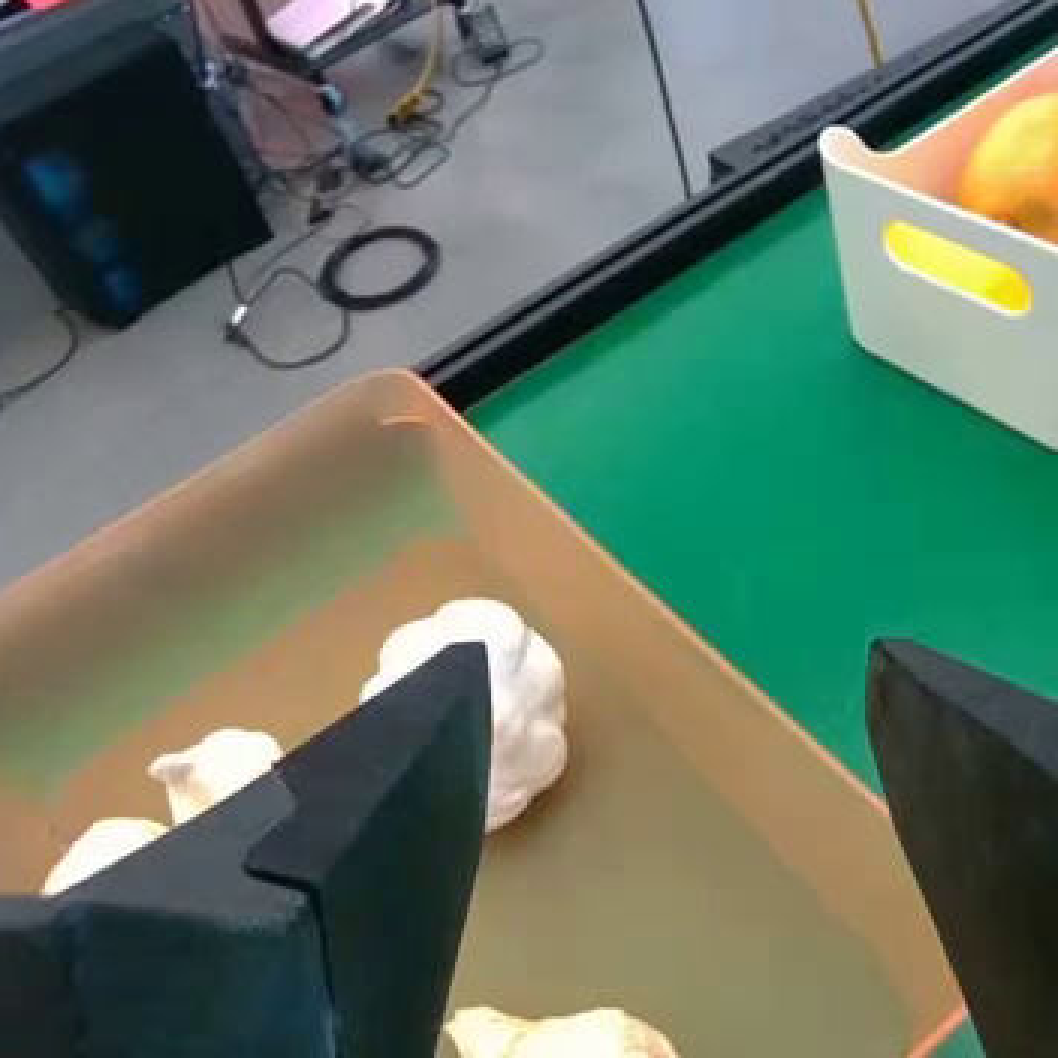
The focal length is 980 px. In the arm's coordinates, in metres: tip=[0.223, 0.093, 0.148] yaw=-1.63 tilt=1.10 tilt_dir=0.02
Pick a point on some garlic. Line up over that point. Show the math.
Garlic: pixel (230, 758)
Where the gripper would land: below the picture
Gap right in the picture: about -0.136 m
Gap up in the picture: about 0.081 m
Picture right, in the arm's axes = (cos(yaw), sin(yaw)) = (cos(-1.63), sin(-1.63)) = (-0.059, -0.998)
Picture up, in the arm's axes = (-sin(yaw), cos(yaw)) = (0.998, -0.059)
Move = gap right * picture right + gap up * picture up = -0.136 * (-0.059, -0.998) + 0.081 * (0.998, -0.059) = (0.089, 0.131) m
Goal = tip + move = (0.223, 0.093) + (0.089, 0.131) = (0.312, 0.224) m
Distance to move = sqrt(0.089^2 + 0.131^2) = 0.158 m
Lined up to begin with (within 0.02 m)? 0.158 >= 0.02, so no
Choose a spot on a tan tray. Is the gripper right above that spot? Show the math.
Tan tray: pixel (700, 896)
Where the gripper would land: below the picture
Gap right in the picture: about -0.006 m
Gap up in the picture: about 0.042 m
Picture right, in the arm's axes = (cos(yaw), sin(yaw)) = (cos(-1.63), sin(-1.63)) = (-0.059, -0.998)
Picture up, in the arm's axes = (-sin(yaw), cos(yaw)) = (0.998, -0.059)
Move = gap right * picture right + gap up * picture up = -0.006 * (-0.059, -0.998) + 0.042 * (0.998, -0.059) = (0.042, 0.004) m
Goal = tip + move = (0.223, 0.093) + (0.042, 0.004) = (0.265, 0.097) m
Distance to move = sqrt(0.042^2 + 0.004^2) = 0.042 m
Lined up (within 0.02 m)? 0.042 >= 0.02, so no
